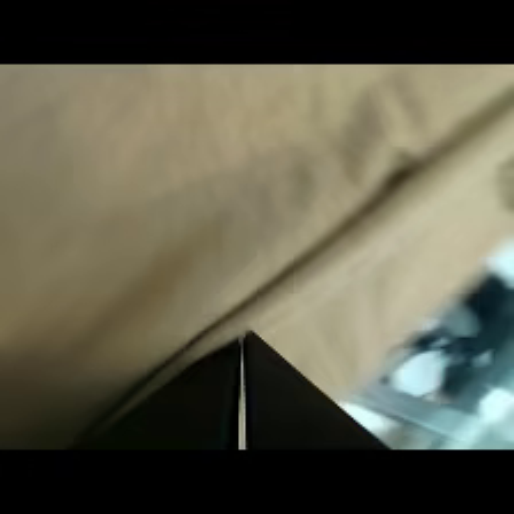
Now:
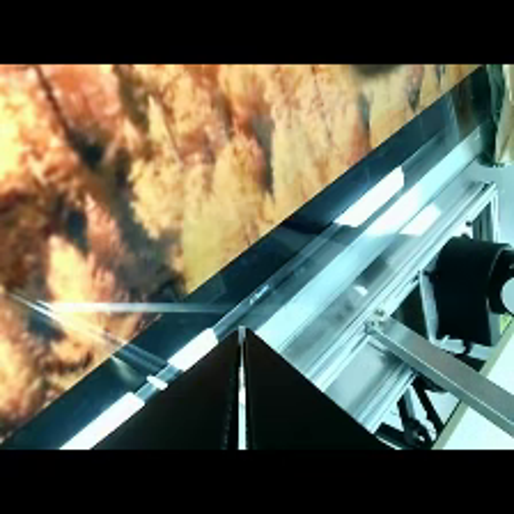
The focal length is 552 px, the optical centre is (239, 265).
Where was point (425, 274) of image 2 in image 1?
out of view
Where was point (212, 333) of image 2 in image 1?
out of view
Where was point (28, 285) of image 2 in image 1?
out of view
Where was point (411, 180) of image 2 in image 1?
out of view
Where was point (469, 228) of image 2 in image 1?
out of view
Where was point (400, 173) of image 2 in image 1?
out of view
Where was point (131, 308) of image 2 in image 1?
out of view
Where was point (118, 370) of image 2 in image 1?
out of view
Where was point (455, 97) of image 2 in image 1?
out of view
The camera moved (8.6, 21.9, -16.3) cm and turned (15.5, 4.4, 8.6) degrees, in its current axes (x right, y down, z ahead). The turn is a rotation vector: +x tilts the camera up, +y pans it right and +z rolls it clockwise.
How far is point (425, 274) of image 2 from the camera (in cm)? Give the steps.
Same point in image 1: out of view, so can't triangulate
Depth by eye: about 71.2 cm
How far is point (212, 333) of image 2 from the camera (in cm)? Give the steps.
Same point in image 1: out of view, so can't triangulate
Depth by eye: about 50.4 cm
